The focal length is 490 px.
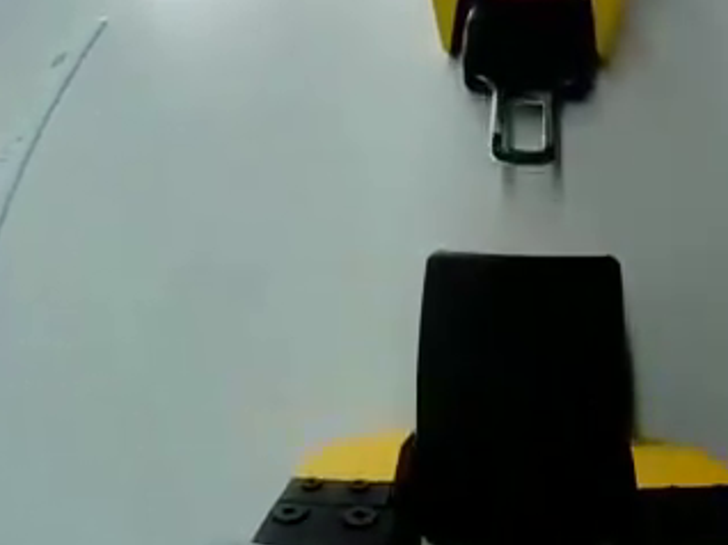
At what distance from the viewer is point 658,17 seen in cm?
17.6

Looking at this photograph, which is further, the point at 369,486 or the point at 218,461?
the point at 218,461

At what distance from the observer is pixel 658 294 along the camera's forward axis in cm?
13.0

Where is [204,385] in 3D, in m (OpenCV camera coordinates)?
(-0.057, 0.040, 0.161)

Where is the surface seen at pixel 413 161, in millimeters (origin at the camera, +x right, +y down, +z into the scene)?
(18, -41, 175)

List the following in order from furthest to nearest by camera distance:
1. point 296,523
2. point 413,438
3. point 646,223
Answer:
point 646,223
point 413,438
point 296,523

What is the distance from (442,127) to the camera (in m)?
0.178

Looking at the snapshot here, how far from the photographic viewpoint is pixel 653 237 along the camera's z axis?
137 millimetres

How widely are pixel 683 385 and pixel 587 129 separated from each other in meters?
0.100

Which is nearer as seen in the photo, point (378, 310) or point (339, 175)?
point (378, 310)

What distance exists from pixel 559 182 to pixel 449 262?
0.220ft

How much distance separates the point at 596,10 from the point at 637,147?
0.058m

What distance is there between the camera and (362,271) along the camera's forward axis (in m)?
0.162

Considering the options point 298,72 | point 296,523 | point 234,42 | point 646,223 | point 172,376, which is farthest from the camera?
point 234,42

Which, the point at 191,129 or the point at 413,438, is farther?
the point at 191,129

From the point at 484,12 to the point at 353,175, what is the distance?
0.262 feet

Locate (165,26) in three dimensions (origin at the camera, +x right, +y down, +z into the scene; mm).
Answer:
(-144, -152, 277)

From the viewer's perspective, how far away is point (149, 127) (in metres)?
0.230

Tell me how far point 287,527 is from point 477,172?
5.18 inches

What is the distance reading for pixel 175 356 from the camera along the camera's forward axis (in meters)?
0.170

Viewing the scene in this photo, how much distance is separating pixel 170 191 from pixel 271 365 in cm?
9.7

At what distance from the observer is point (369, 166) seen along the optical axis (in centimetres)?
17.9

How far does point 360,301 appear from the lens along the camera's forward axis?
15.8cm
